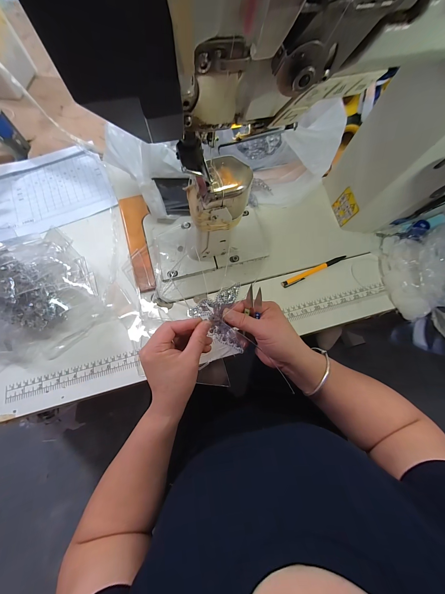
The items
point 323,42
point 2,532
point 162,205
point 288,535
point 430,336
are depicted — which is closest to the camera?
point 323,42

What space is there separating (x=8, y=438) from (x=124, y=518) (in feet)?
3.724

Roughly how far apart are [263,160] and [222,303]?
32.1 cm

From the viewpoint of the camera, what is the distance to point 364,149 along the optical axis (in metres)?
0.352

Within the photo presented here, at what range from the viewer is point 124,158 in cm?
37.1

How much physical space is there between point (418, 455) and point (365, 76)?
35.8 cm

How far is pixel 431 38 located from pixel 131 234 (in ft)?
1.365

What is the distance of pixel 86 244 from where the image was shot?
44.5 cm

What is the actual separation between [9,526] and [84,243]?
1.316 metres

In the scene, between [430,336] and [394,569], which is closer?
[394,569]

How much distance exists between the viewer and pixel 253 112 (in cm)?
17.3

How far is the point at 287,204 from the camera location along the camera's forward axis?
0.453 m

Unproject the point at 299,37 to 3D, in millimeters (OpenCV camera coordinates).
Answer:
(40, -134, 120)

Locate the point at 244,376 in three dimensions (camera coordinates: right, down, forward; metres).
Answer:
(0.056, 0.201, 0.590)

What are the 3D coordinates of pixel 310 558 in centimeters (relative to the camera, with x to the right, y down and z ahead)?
(6.5, 19.4, 17.3)

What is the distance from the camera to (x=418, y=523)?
17.9cm

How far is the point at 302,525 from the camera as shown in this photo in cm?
19.2

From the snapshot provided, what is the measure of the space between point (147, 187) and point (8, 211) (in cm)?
32.1

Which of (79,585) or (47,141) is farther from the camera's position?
(47,141)

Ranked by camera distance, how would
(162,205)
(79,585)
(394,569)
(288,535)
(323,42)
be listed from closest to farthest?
(323,42), (394,569), (288,535), (79,585), (162,205)

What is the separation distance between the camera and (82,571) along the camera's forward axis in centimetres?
23.1

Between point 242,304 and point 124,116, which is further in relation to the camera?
point 242,304

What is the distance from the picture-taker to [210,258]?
0.418 meters
